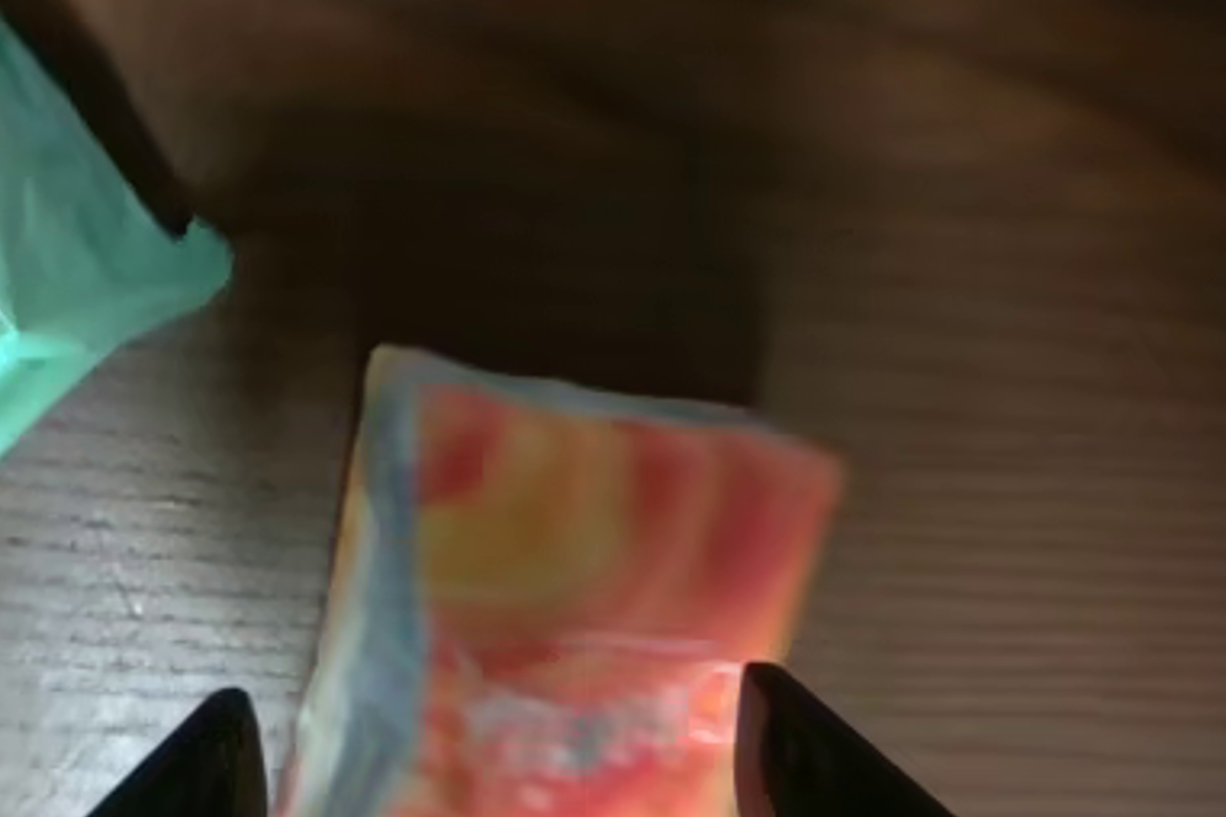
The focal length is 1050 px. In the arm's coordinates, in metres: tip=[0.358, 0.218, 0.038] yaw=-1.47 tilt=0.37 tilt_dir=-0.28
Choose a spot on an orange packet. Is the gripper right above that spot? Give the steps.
Orange packet: pixel (580, 525)
Spot straight below the gripper: (445, 689)
Error right in the picture ≈ 0.015 m
Error up in the picture ≈ 0.019 m
Picture right, in the arm's axes = (cos(yaw), sin(yaw)) = (cos(-1.47), sin(-1.47)) = (0.101, -0.995)
Picture up, in the arm's axes = (-sin(yaw), cos(yaw)) = (0.995, 0.101)
Move = error right × picture right + error up × picture up = 0.015 × (0.101, -0.995) + 0.019 × (0.995, 0.101) = (0.020, -0.013) m
Goal = tip + move = (0.358, 0.218) + (0.020, -0.013) = (0.378, 0.205) m
Distance to move = √(0.020² + (-0.013)²) = 0.024 m
Lined up (within 0.02 m)? 0.024 ≥ 0.02, so no
